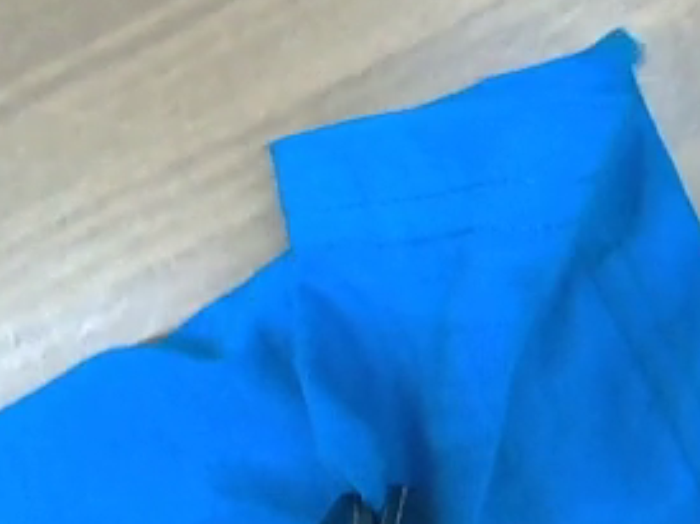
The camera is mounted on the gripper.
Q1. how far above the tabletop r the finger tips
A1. The tips are 4.4 cm up.

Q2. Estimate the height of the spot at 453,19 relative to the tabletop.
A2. Its height is 0.0 cm.

